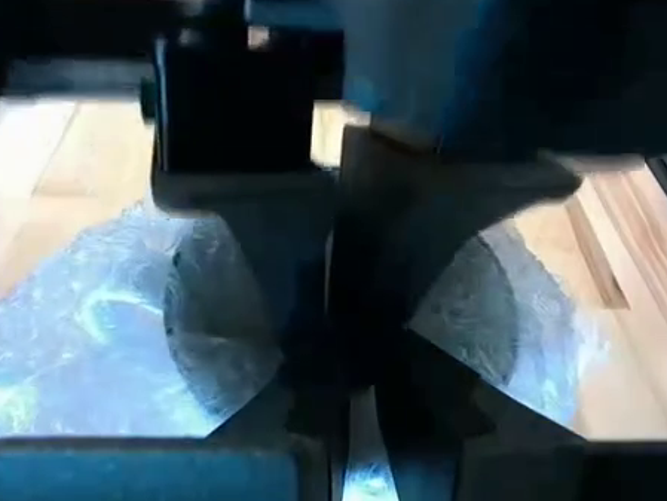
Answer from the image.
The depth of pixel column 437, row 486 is seven centimetres.
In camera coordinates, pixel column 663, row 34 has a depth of four centimetres.
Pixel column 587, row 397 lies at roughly twenty-one centimetres from the camera.
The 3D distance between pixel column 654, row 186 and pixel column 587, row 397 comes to sixteen centimetres.
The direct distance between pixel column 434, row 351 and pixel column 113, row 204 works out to twenty-one centimetres.
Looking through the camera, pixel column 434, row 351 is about nine centimetres away.
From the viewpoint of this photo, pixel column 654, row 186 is twenty-nine centimetres away.
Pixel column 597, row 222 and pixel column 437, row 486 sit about twenty-five centimetres from each other.
